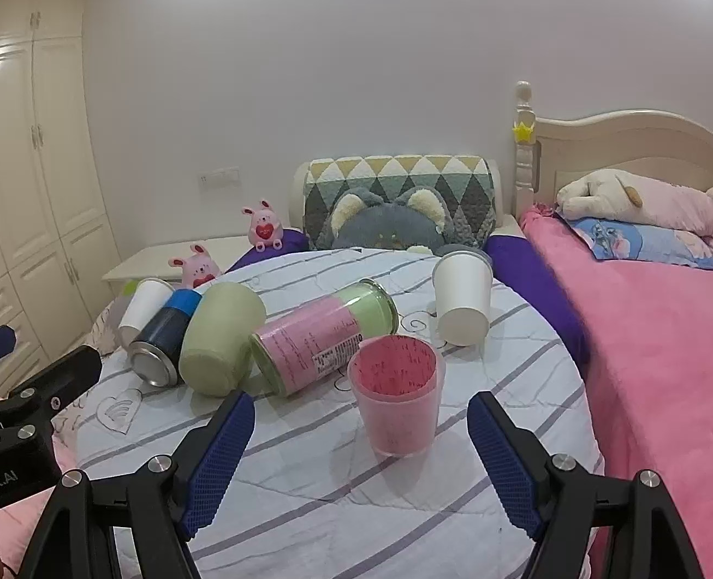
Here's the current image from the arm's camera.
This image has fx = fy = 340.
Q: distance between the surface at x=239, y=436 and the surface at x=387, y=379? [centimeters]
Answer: about 16.3 centimeters
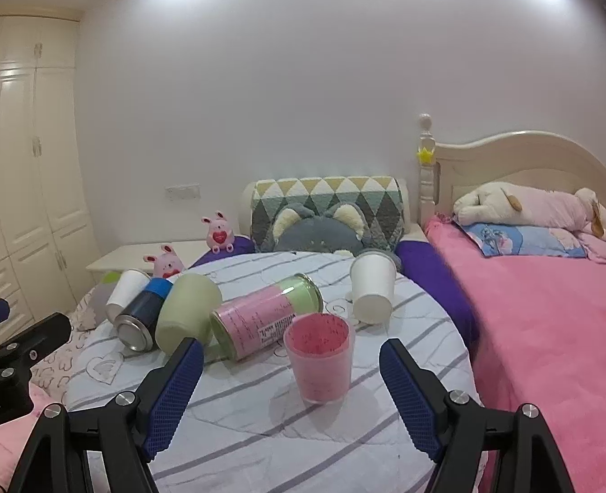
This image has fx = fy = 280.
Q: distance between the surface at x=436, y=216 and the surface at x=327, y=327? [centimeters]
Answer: about 114.0 centimeters
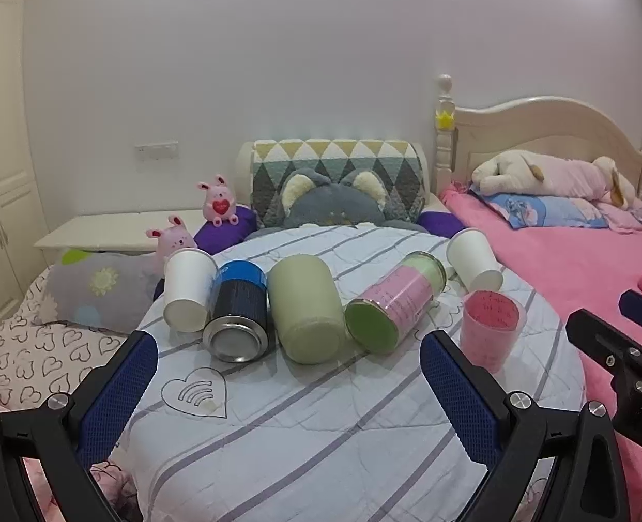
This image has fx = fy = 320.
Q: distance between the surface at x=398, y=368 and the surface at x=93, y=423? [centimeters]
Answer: about 28.0 centimeters
